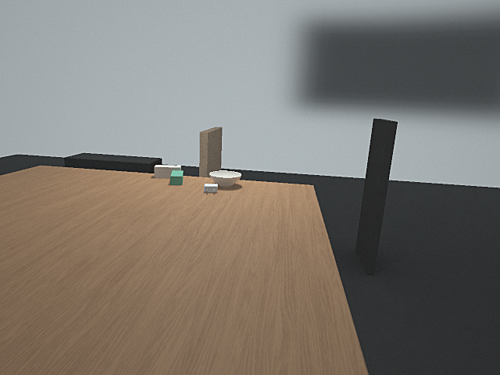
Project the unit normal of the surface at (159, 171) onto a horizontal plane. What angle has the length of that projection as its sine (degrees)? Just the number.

88

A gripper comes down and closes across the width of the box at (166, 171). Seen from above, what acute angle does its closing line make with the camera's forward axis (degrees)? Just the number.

8

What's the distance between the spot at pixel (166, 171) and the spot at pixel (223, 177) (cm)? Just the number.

22.2

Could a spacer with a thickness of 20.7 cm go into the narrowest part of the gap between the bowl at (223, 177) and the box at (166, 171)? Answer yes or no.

No

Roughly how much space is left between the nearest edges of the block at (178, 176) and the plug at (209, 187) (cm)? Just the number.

8.7

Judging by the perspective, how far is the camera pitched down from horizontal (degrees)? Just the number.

14

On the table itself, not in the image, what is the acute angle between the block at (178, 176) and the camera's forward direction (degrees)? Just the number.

9

